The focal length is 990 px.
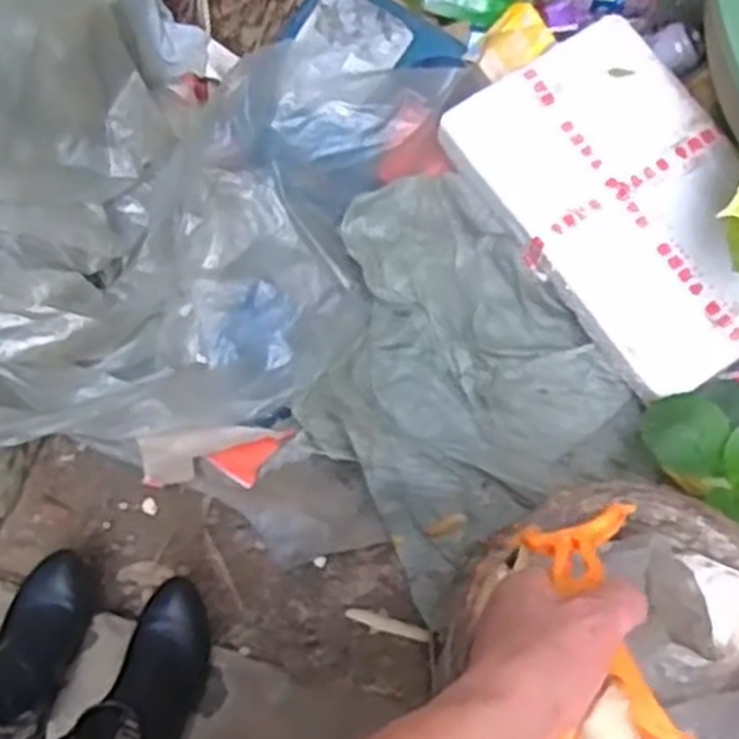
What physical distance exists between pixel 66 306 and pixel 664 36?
805mm

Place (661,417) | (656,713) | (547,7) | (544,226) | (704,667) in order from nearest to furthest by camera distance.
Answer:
(656,713)
(704,667)
(661,417)
(544,226)
(547,7)

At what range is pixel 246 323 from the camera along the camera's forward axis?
3.964 feet

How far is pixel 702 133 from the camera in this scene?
1.169m

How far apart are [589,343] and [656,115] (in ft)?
0.946

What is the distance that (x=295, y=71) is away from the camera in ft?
3.866

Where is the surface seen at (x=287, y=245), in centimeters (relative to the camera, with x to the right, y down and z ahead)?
(-10.0, -15.4, 122.7)

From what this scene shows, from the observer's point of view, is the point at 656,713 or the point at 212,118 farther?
the point at 212,118

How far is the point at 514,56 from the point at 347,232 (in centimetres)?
31.5

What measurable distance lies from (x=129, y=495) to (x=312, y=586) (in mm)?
244

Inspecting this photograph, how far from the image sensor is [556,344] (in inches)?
45.57

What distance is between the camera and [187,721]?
1039 millimetres

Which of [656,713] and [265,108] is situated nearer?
[656,713]

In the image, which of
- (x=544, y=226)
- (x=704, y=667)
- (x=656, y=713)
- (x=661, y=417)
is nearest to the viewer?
(x=656, y=713)

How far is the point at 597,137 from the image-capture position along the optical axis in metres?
1.172

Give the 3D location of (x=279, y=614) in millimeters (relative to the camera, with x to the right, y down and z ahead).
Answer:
(-99, 271, 1108)

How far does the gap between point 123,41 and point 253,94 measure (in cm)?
16.3

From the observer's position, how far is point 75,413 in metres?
1.099

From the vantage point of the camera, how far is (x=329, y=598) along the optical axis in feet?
3.633

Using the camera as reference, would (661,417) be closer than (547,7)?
Yes

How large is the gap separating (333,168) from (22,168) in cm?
35.7

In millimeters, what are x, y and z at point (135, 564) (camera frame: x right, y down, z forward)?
(-266, 223, 1148)

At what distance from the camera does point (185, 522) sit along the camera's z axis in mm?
1162
